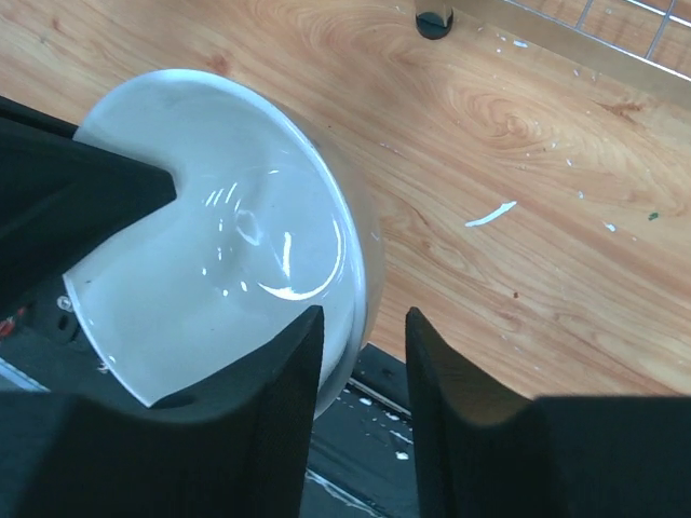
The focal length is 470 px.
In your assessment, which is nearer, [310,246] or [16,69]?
[310,246]

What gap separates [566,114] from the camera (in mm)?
271

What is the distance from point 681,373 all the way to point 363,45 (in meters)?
0.28

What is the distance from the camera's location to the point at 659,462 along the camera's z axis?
0.03m

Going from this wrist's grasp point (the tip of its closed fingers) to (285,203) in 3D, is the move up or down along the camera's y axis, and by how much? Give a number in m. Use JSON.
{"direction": "up", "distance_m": 0.040}

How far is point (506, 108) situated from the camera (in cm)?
27.9

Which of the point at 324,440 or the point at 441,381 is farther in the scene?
the point at 324,440

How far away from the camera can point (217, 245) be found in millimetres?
190

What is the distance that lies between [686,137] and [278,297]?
0.830 ft

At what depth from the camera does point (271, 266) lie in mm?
188

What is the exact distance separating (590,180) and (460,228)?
8.3 cm

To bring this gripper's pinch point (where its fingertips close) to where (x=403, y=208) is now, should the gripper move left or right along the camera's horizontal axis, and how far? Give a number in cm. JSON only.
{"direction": "right", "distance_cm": 3.1}

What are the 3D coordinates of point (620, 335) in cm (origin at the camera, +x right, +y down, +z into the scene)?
(16.7, 4.6, 26.9)

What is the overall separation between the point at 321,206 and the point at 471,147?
0.15m

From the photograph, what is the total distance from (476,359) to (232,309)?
168mm

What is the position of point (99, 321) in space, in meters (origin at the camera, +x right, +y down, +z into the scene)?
(-0.085, 0.022, 0.168)

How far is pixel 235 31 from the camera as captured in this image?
0.32 m

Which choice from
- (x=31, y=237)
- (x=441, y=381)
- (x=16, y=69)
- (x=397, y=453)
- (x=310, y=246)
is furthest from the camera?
(x=16, y=69)

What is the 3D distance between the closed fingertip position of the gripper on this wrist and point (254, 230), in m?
0.07

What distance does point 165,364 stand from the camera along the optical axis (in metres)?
0.17

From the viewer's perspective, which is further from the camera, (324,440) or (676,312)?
(324,440)

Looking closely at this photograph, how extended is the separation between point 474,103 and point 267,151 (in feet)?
0.54

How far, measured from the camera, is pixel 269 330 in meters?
0.19

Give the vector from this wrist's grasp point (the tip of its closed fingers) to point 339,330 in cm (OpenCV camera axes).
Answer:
(-0.8, 0.7, 1.6)

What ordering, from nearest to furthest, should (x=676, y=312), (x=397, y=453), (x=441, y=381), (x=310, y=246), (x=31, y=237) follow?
(x=441, y=381)
(x=31, y=237)
(x=310, y=246)
(x=676, y=312)
(x=397, y=453)

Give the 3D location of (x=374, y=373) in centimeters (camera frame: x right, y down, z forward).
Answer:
(2.0, 7.6, 30.9)

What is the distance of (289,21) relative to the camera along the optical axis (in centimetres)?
30.8
